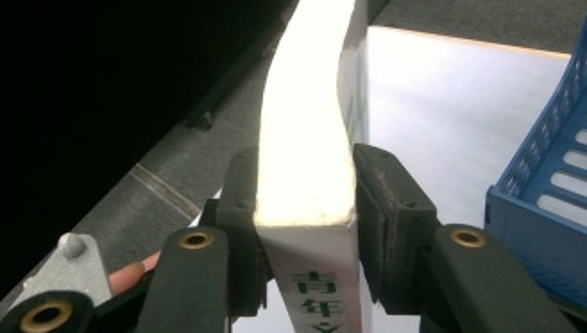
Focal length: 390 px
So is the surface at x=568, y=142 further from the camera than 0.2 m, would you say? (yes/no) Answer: yes
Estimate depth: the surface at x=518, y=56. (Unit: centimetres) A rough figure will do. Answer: about 41 cm
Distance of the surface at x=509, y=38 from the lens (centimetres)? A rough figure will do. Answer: about 131 cm
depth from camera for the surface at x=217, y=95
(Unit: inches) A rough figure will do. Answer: about 60 in
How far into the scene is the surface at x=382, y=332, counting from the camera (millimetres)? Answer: about 299 mm
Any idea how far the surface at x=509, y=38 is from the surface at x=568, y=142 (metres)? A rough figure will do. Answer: about 1.16 m
